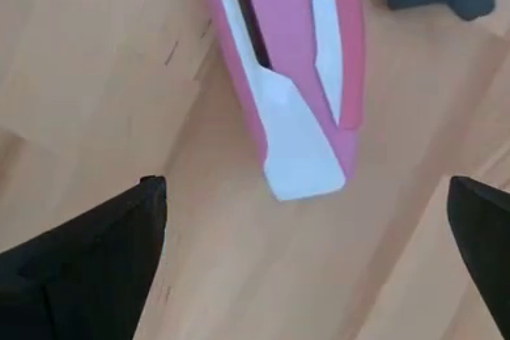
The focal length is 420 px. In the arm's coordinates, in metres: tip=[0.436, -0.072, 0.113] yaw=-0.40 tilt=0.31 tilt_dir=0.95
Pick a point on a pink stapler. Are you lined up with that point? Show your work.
Pink stapler: pixel (292, 32)
Where the gripper would land: (286, 162)
Error right in the image ≈ 0.003 m
Error up in the image ≈ 0.055 m
Image right, in the arm's axes = (cos(yaw), sin(yaw)) = (cos(-0.40), sin(-0.40)) = (0.921, -0.389)
Image up, in the arm's axes = (-sin(yaw), cos(yaw)) = (0.389, 0.921)
Move = error right · image right + error up · image up = 0.003 · (0.921, -0.389) + 0.055 · (0.389, 0.921) = (0.024, 0.049) m
New position = tip + move = (0.436, -0.072) + (0.024, 0.049) = (0.460, -0.023) m
Distance to move = √(0.024² + 0.049²) = 0.055 m
Lined up (within 0.02 m)? 0.055 ≥ 0.02, so no
